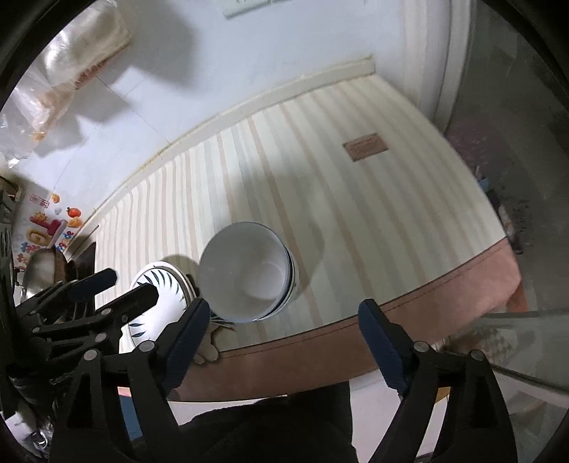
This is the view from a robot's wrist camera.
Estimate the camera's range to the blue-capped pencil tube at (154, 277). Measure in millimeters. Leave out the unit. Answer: not in view
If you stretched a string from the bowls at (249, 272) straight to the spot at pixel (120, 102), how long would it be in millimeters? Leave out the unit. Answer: 473
